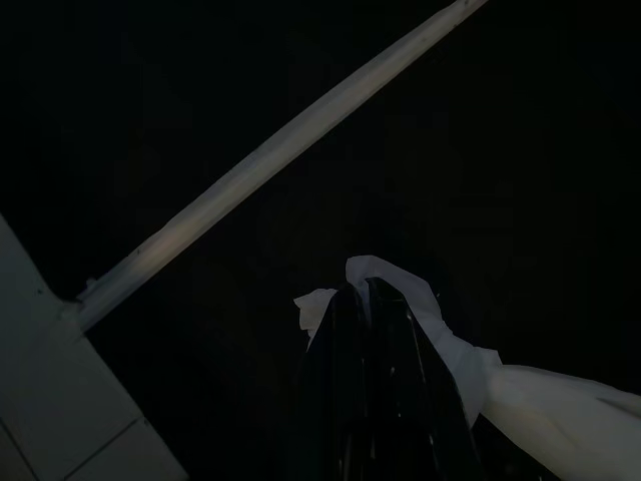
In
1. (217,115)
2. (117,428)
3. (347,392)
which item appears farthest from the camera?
(217,115)

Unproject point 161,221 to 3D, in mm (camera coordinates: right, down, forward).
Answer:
(-295, -36, 732)

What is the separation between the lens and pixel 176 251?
722mm

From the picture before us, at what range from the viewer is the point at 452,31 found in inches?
32.41

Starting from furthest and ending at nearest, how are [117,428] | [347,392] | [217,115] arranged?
[217,115] → [117,428] → [347,392]

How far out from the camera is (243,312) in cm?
70.3

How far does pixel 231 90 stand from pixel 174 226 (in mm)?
286

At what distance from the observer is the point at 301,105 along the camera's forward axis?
780mm

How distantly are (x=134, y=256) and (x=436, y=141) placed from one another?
594mm

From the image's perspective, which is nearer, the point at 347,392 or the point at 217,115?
the point at 347,392

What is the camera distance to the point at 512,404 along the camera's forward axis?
0.112 metres

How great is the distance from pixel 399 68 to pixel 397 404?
2.733 feet

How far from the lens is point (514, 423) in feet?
0.375

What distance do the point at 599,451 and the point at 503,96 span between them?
819 mm

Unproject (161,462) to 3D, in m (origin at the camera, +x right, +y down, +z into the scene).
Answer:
(-0.261, 0.352, 0.645)

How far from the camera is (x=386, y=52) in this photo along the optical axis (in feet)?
2.651

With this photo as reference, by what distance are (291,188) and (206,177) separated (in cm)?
15.9

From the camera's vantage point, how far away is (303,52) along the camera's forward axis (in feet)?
2.640

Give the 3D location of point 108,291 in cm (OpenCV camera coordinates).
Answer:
(-37.4, 8.5, 70.0)

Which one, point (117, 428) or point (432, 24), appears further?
point (432, 24)

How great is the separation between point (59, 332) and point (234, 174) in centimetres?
40.2

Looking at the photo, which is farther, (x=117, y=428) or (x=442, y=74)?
(x=442, y=74)

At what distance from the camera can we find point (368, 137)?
2.555ft
